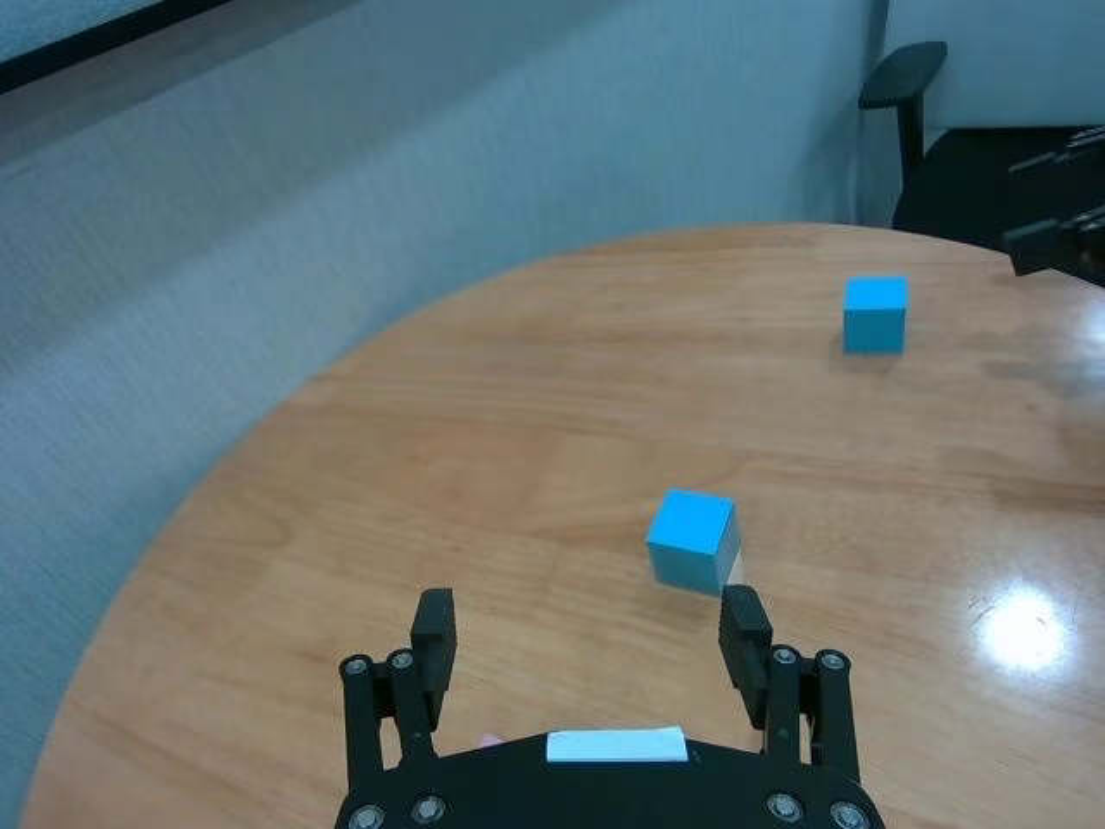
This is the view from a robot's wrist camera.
Q: Would a 0.068 m slot accommodate the resting blue block located at (696, 534) widthwise? Return a boolean.
A: true
